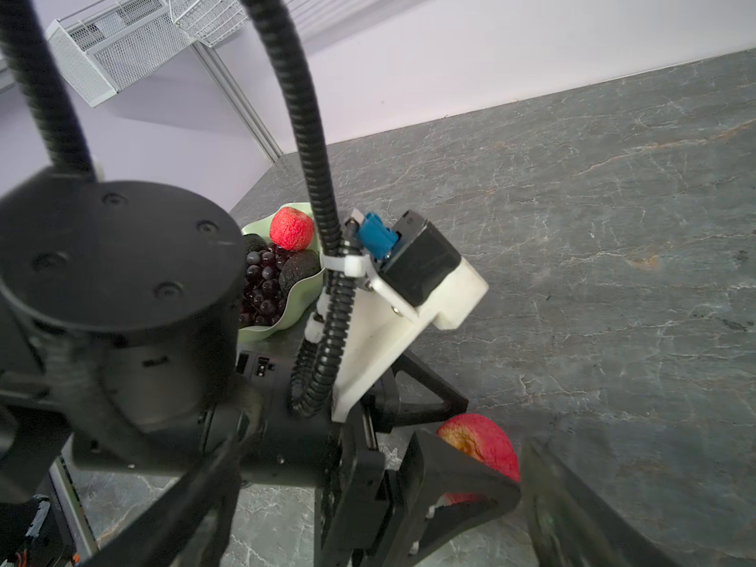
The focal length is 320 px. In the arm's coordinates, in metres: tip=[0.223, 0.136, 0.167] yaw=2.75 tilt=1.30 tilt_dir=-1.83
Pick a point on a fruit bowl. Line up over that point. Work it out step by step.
Fruit bowl: at (304, 292)
Where the gripper would land: (437, 507)
Gap right in the picture ≈ -0.140 m
Gap up in the picture ≈ 0.216 m
Picture right, in the arm's axes = (cos(yaw), sin(yaw)) = (cos(2.75), sin(2.75)) = (-0.924, 0.382)
Picture up, in the arm's axes = (-sin(yaw), cos(yaw)) = (-0.382, -0.924)
Move = gap right · picture right + gap up · picture up = -0.140 · (-0.924, 0.382) + 0.216 · (-0.382, -0.924) = (0.047, -0.253) m
Goal = tip + move = (0.223, 0.136) + (0.047, -0.253) = (0.270, -0.117) m
Distance to move = √(0.047² + (-0.253)²) = 0.257 m
Lined up to begin with (within 0.02 m)? 0.257 ≥ 0.02, so no
